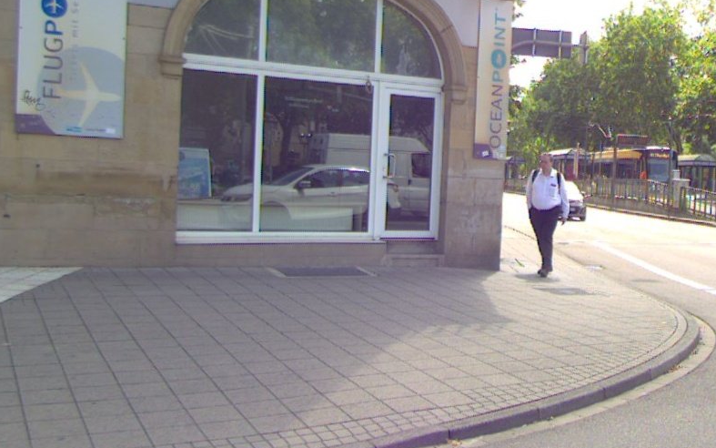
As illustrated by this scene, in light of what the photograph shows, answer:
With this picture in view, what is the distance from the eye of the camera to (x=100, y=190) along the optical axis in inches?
426

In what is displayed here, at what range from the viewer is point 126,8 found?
1077 centimetres

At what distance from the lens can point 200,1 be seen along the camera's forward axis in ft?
37.1

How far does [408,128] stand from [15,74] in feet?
27.2

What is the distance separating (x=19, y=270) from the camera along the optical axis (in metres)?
9.91

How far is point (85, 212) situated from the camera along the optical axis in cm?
1081

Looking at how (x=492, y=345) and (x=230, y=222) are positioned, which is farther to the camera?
(x=230, y=222)

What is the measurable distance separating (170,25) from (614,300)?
607cm

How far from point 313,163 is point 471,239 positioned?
4135mm

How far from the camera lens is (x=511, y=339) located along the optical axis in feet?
24.9

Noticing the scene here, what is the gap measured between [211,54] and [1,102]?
2422 millimetres

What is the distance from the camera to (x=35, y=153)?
10.5 m

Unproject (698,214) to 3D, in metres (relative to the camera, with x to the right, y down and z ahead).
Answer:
(12.22, -0.31, 30.83)

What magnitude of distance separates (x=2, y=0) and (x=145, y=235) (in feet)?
9.51

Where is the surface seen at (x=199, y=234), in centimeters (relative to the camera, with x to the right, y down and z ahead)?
(-192, 12, 1153)

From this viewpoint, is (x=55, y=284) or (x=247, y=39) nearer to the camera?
(x=55, y=284)

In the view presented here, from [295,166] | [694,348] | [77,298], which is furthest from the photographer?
[295,166]

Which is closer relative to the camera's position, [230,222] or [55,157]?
[55,157]

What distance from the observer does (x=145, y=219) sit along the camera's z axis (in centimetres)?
1103

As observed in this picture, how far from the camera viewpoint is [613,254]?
57.6 feet

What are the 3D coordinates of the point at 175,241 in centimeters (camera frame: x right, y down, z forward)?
(-215, 20, 1121)

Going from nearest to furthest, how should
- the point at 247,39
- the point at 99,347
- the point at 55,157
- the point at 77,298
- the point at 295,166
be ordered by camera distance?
the point at 99,347 < the point at 77,298 < the point at 55,157 < the point at 247,39 < the point at 295,166

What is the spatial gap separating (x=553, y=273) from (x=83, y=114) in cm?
641
